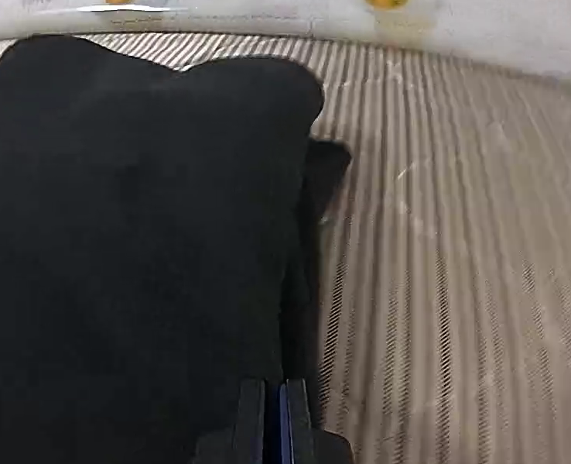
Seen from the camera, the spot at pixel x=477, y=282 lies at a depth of 22.1 cm.
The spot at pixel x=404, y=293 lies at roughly 21.4 cm from the camera.
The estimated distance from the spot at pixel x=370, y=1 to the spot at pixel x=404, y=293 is 29.7 cm.
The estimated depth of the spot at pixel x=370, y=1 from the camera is 39.5 cm.
